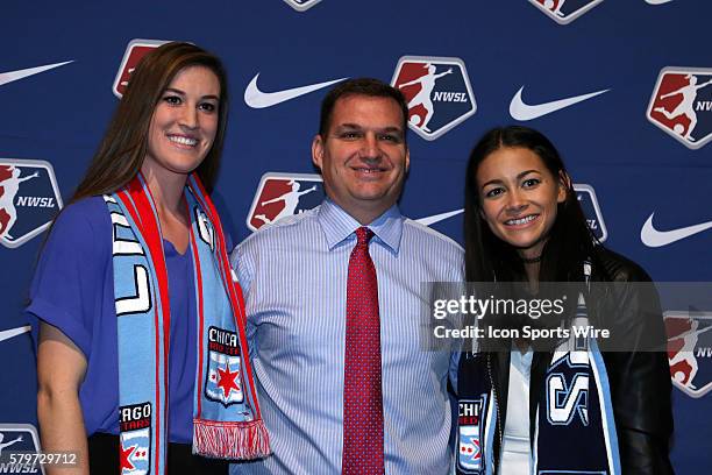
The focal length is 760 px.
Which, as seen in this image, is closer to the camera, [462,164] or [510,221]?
[510,221]

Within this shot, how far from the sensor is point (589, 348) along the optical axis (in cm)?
215

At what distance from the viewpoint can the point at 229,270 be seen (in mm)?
2225

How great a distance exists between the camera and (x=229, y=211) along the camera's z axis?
2.75 meters

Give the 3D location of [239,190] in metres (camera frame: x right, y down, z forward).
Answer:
(-0.43, -0.17, 2.75)

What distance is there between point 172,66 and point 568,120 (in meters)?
1.52

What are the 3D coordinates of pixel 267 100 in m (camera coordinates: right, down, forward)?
(-0.32, -0.50, 2.74)

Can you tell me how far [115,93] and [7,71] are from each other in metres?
0.38

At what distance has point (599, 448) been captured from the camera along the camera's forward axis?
6.94 feet

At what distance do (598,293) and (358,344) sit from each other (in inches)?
27.8

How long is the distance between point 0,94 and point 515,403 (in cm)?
203

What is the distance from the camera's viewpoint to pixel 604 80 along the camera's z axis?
2842 mm

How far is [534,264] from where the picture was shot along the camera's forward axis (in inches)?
91.4

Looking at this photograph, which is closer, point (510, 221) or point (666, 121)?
point (510, 221)

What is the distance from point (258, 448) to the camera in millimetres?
2117

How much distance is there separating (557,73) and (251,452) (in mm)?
1753

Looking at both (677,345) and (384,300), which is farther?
(677,345)

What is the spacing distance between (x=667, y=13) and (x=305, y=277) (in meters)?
1.75

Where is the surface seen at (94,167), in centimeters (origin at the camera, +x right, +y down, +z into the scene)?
(-68, -18, 197)

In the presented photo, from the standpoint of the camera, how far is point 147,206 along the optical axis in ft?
6.59

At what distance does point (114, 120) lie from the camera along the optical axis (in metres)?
2.00
